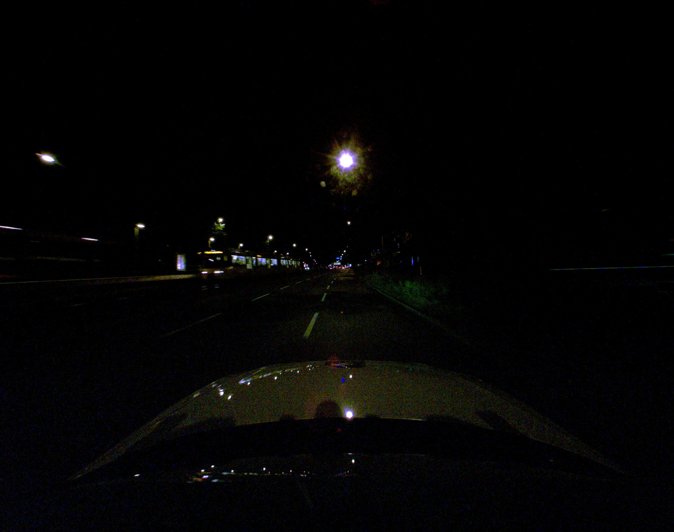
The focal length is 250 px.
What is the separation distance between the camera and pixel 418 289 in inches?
416

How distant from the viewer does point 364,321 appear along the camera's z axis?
706 cm

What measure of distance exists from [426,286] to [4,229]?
794 inches

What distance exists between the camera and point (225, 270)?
2569cm

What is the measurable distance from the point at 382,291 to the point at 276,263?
1287 inches

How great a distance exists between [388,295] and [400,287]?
0.94 metres

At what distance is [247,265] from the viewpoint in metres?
30.7

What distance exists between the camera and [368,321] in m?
7.03

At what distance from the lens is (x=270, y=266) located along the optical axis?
39501mm

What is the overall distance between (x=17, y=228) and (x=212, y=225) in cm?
3800

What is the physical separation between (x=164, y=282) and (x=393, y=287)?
1986 centimetres

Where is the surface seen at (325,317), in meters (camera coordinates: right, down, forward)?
(-0.48, 1.59, 7.67)

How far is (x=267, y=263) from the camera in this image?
126ft

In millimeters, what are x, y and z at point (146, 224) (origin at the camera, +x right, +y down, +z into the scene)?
(-27140, -5485, 34982)

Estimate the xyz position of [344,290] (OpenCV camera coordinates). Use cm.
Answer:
(16, 164, 1633)

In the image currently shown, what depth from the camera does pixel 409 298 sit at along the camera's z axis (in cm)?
984

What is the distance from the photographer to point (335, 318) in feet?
24.5
